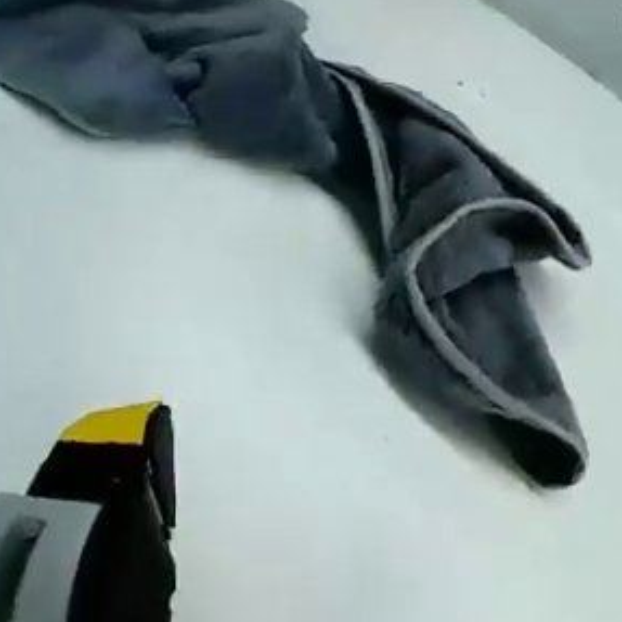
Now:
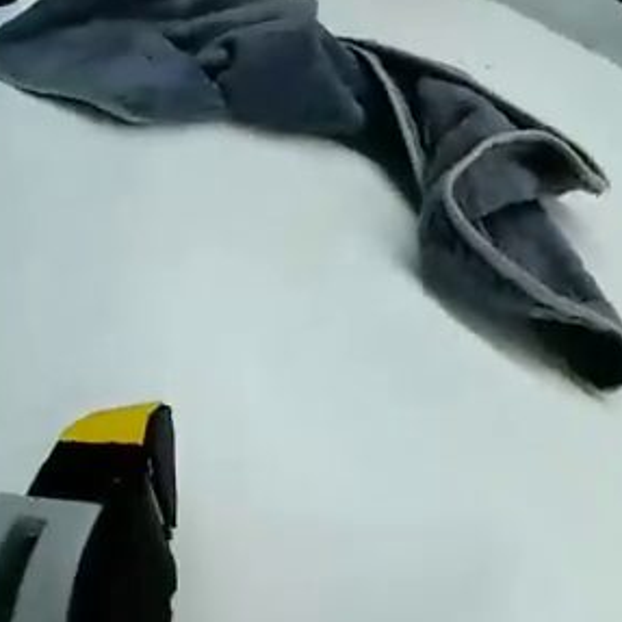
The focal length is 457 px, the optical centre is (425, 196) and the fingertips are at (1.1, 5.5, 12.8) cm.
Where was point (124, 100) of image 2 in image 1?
[85, 112]
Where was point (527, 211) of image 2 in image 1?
[500, 280]
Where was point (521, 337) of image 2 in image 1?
[469, 425]
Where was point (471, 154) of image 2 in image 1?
[443, 224]
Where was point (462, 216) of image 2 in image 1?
[421, 301]
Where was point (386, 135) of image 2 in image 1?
[359, 176]
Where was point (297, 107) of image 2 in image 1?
[268, 136]
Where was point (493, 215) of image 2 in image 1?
[458, 291]
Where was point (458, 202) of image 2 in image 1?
[420, 283]
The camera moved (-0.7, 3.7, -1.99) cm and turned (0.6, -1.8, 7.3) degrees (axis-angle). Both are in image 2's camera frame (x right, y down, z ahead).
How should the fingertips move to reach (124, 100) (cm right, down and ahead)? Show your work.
Match in image 1: (85, 112)
Lens distortion: too large to triangulate
Depth by eye ~ 23.6 cm
Right of the camera ~ -18.8 cm
Down from the camera ~ -6.0 cm
Offset = (right, down, depth) - fingertips = (-18.8, -6.0, 23.6) - (1.1, 5.5, 12.8) = (-19.9, -11.5, 10.8) cm
Between the fingers? no
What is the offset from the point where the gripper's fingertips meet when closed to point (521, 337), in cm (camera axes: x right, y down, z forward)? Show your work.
Match in image 1: (469, 425)
Lens distortion: too large to triangulate
Depth by eye ~ 21.3 cm
Right of the camera ~ 4.7 cm
Down from the camera ~ 6.9 cm
Offset = (right, down, depth) - fingertips = (4.7, 6.9, 21.3) - (1.1, 5.5, 12.8) = (3.6, 1.4, 8.5) cm
Between the fingers? no
